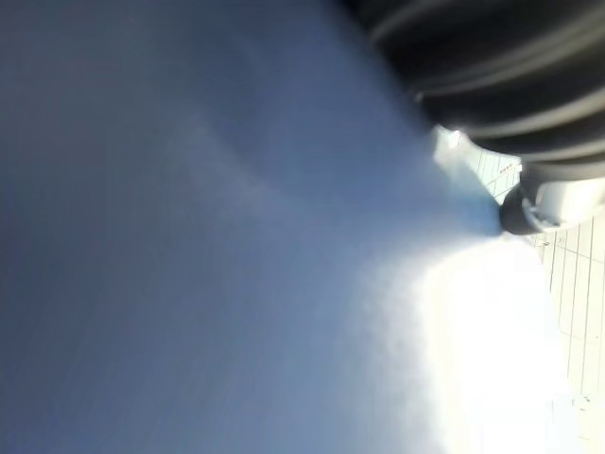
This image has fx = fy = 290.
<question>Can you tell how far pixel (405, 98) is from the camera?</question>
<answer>about 6.9 centimetres</answer>
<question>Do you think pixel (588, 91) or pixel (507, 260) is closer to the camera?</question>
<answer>pixel (588, 91)</answer>
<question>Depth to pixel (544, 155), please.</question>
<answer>about 9.4 centimetres</answer>
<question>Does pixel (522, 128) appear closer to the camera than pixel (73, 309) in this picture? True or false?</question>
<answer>false</answer>
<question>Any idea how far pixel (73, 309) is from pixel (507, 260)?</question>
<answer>about 11.2 centimetres</answer>
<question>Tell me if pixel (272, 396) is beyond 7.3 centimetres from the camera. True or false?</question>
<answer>false</answer>
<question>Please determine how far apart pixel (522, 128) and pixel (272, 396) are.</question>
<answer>about 7.1 centimetres</answer>
